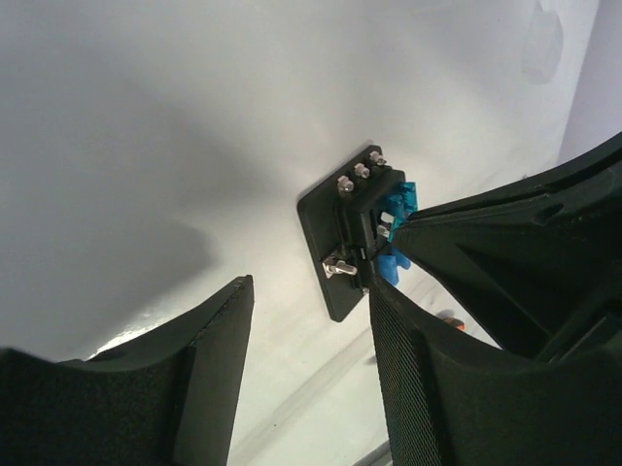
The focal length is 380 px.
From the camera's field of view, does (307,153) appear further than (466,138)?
No

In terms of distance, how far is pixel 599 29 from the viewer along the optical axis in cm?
59.9

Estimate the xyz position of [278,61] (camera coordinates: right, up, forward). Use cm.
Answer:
(-1.3, 6.9, 15.2)

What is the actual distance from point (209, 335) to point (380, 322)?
0.177 feet

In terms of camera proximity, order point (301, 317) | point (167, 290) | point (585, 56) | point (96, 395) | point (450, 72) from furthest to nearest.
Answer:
point (585, 56)
point (450, 72)
point (301, 317)
point (167, 290)
point (96, 395)

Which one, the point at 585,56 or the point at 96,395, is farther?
the point at 585,56

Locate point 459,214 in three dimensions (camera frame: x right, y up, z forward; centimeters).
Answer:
(5.9, 0.8, 15.1)

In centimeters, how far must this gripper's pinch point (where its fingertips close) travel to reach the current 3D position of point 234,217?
3.5

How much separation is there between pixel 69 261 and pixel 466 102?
11.36 inches

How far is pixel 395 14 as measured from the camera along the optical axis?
0.666ft

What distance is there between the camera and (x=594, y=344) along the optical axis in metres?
0.109

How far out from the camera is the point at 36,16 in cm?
9.5

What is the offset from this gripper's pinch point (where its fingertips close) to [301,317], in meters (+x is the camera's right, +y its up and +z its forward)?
(0.001, -0.026, 0.052)

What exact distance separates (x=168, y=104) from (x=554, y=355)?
14.8 cm

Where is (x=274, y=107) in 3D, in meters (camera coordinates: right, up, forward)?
(-0.015, 0.052, 0.155)

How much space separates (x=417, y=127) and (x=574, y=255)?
15.8 cm

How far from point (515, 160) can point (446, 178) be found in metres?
0.189

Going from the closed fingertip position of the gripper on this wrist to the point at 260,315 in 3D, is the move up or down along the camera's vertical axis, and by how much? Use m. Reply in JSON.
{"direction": "down", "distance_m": 0.020}

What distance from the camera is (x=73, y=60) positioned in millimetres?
102

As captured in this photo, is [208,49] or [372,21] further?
[372,21]

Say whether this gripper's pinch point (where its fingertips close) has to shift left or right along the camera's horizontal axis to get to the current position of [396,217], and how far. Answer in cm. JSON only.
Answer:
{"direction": "right", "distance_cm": 5.1}

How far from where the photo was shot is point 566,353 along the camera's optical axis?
0.117 metres

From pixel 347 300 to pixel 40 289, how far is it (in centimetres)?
14.9

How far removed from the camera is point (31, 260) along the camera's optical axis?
0.347 feet

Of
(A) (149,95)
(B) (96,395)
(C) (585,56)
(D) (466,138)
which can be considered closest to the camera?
(B) (96,395)

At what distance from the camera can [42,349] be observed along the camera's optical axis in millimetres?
113

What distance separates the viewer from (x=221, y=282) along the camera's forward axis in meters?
0.156
